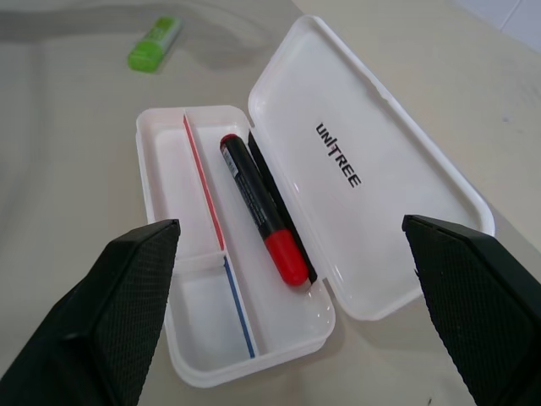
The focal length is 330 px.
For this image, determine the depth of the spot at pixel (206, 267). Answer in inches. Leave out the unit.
7.4
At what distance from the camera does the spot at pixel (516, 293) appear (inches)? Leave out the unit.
2.4
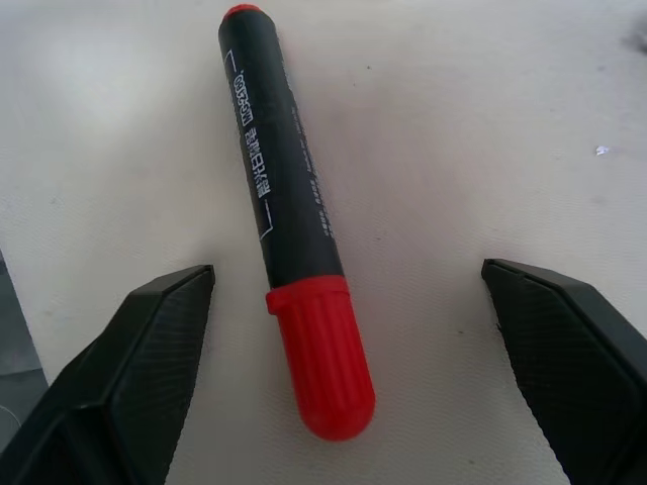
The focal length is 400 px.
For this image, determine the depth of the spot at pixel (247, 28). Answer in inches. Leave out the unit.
4.5
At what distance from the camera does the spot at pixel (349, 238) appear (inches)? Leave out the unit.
4.3
